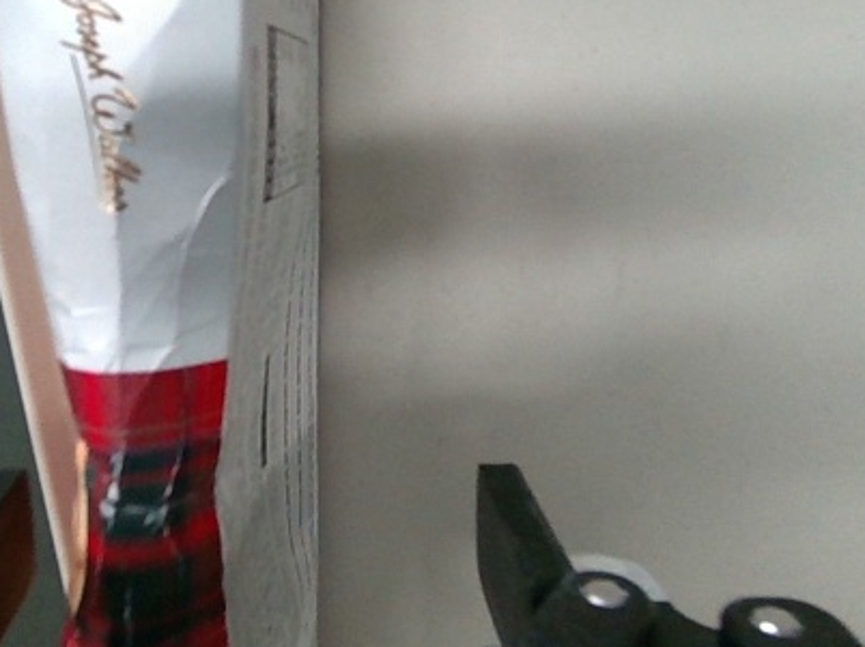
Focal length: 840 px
What about the red cookie box near [143, 220], within 20 centimeters of the jaw tips? yes
sideways and vertical correction to aim the gripper at the off-white tray near [648, 110] (cm)? Roughly is fine. right by 9 centimeters, up by 7 centimeters
how far ahead along the gripper direction is the off-white tray near [648, 110]
[cm] Roughly is fine. approx. 4 centimeters
